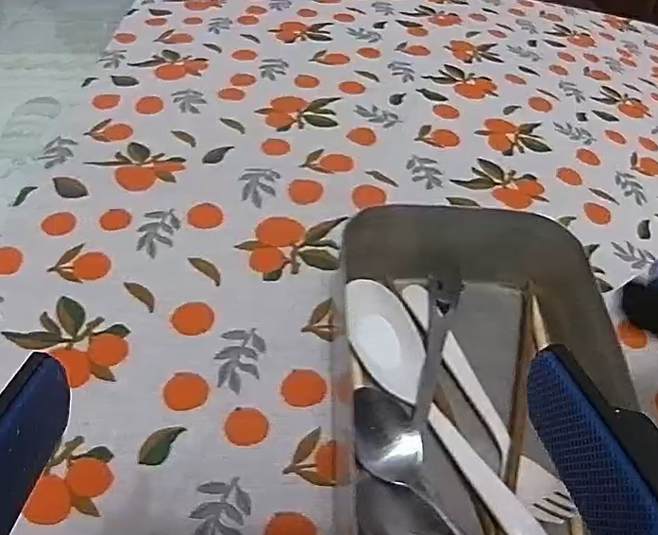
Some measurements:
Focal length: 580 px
The estimated depth of the spot at pixel (x=126, y=290) from the camera is 0.291 meters.
Between the spot at pixel (x=342, y=139) and the spot at pixel (x=117, y=22), the nearer to the camera turns out to be the spot at pixel (x=342, y=139).
Comparing the spot at pixel (x=625, y=296) and the spot at pixel (x=547, y=279), the smaller distance from the camera belongs to the spot at pixel (x=625, y=296).
The estimated distance from the spot at pixel (x=342, y=139) to the spot at pixel (x=579, y=325) is 0.211 meters.
The estimated depth of the spot at pixel (x=579, y=325) from the camera is 0.266 meters.
